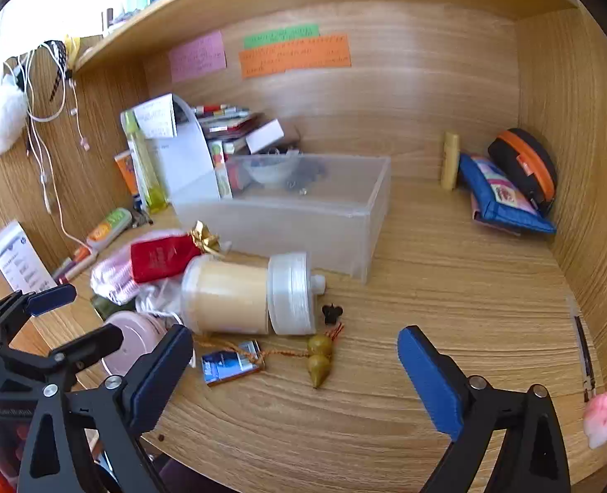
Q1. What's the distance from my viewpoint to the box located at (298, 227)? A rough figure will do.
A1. 24 centimeters

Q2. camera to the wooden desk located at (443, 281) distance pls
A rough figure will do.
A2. 23 centimeters

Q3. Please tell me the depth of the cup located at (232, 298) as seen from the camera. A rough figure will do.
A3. 18 centimeters

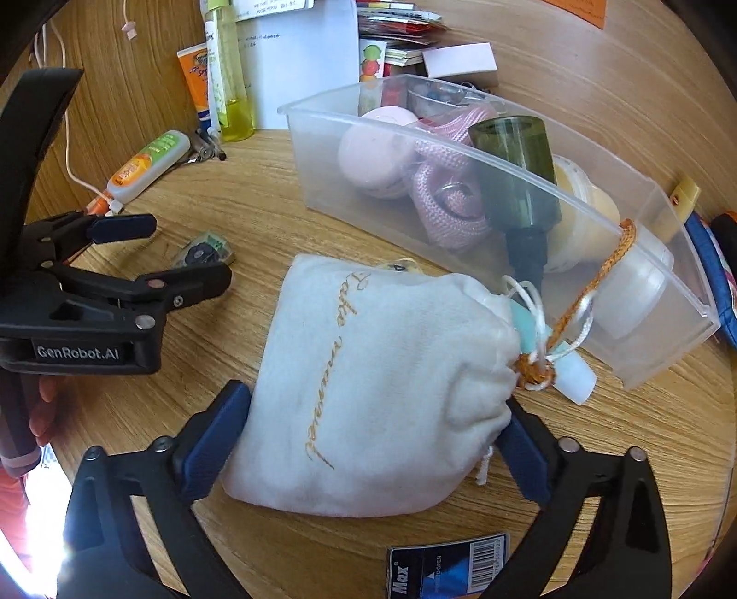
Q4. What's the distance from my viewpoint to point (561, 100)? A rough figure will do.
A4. 21 centimeters

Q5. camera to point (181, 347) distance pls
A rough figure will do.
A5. 13 centimeters

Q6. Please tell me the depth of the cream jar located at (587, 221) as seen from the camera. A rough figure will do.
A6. 8 centimeters

